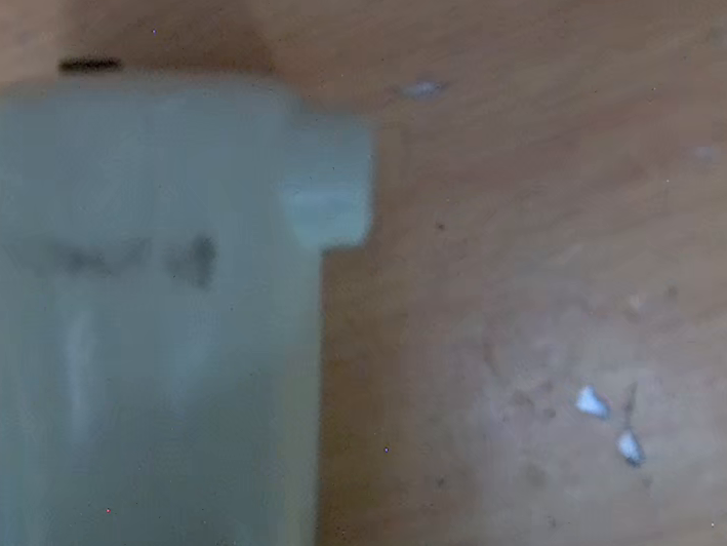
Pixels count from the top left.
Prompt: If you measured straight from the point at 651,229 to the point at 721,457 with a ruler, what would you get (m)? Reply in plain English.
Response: The Euclidean distance from the point at 651,229 to the point at 721,457 measures 0.029m.

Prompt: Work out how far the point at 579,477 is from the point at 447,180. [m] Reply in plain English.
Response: The point at 447,180 lies at a distance from the point at 579,477 of about 0.040m.

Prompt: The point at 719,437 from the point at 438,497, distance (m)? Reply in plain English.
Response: The 3D distance between the point at 719,437 and the point at 438,497 comes to 0.033m.

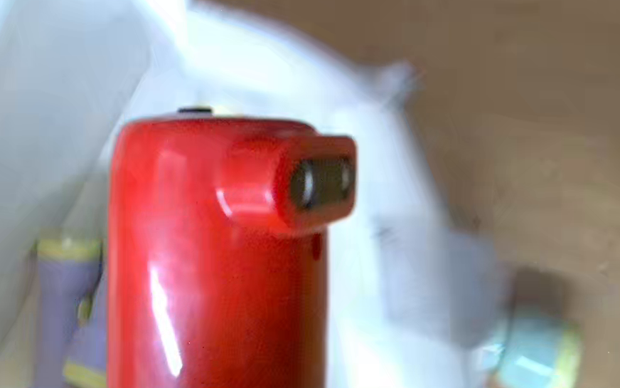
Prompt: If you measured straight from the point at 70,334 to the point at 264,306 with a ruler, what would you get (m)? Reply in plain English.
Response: The Euclidean distance from the point at 70,334 to the point at 264,306 measures 0.284m.

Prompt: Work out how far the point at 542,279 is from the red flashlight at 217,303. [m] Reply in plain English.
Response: The red flashlight at 217,303 lies at a distance from the point at 542,279 of about 0.308m.

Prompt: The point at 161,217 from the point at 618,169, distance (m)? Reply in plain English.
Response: The 3D distance between the point at 161,217 and the point at 618,169 comes to 0.346m.

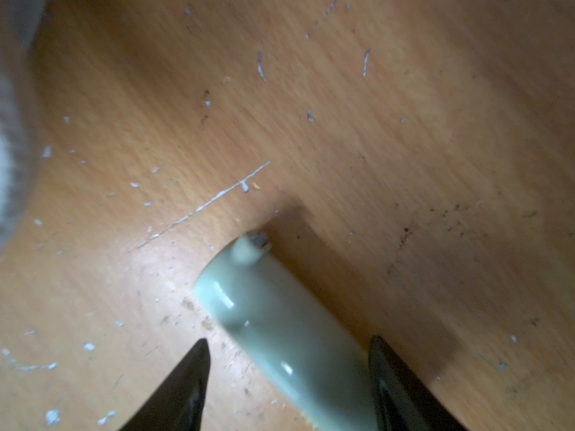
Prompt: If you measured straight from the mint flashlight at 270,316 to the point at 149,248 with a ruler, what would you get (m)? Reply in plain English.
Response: The Euclidean distance from the mint flashlight at 270,316 to the point at 149,248 measures 0.078m.

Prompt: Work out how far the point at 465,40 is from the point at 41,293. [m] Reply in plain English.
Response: The point at 41,293 lies at a distance from the point at 465,40 of about 0.251m.

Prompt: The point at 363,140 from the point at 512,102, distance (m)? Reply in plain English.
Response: The 3D distance between the point at 363,140 and the point at 512,102 comes to 0.066m.

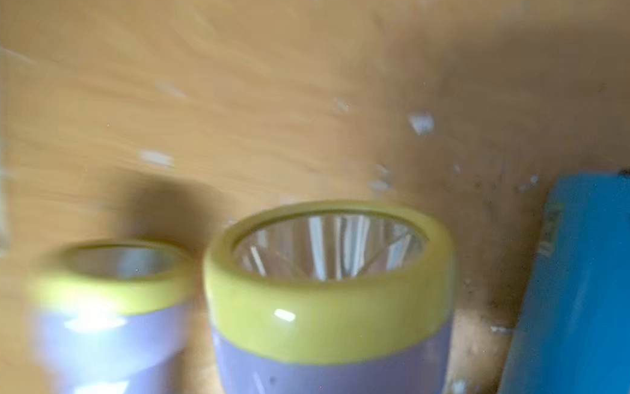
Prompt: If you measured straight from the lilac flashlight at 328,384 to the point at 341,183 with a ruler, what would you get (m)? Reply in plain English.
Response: The Euclidean distance from the lilac flashlight at 328,384 to the point at 341,183 measures 0.094m.

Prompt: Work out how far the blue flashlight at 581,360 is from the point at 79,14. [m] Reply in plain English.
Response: The point at 79,14 lies at a distance from the blue flashlight at 581,360 of about 0.205m.

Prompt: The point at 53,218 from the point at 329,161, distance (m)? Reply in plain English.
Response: The 3D distance between the point at 53,218 and the point at 329,161 comes to 0.122m.

